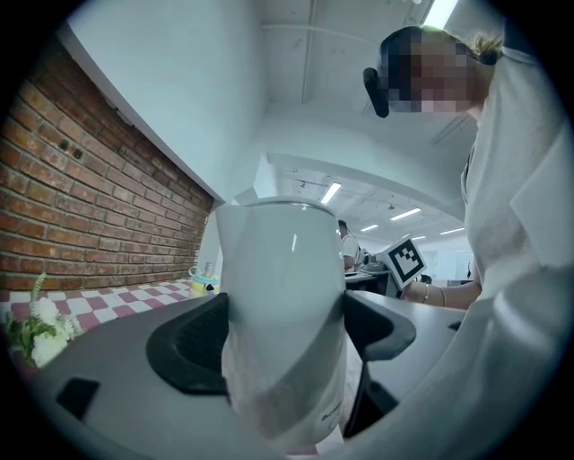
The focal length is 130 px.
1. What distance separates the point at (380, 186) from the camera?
1.5 metres.
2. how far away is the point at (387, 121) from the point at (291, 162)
1.8 metres.
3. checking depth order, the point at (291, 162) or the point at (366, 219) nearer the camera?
The point at (291, 162).
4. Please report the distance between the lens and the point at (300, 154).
1.4 metres.
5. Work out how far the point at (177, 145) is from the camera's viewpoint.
0.5 metres.
